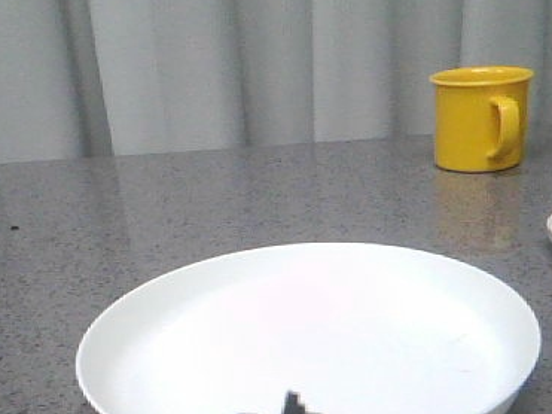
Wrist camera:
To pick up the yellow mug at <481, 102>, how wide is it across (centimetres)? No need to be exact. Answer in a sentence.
The real width of the yellow mug at <481, 102> is roughly 7 centimetres.
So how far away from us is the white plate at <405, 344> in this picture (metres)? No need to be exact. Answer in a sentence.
The camera sees the white plate at <405, 344> at a depth of 0.32 metres.
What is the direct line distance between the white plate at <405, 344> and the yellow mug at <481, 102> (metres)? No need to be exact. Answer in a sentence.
The straight-line distance between the white plate at <405, 344> and the yellow mug at <481, 102> is 0.29 metres.
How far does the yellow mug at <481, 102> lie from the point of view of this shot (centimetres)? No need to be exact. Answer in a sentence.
The camera sees the yellow mug at <481, 102> at a depth of 54 centimetres.
